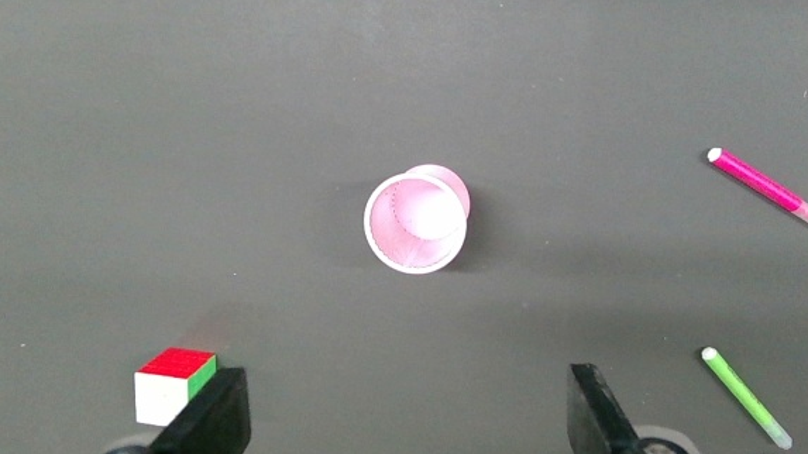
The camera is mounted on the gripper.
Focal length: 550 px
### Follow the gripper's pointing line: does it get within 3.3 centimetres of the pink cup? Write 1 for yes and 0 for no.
1

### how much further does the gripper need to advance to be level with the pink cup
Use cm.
40.4 centimetres

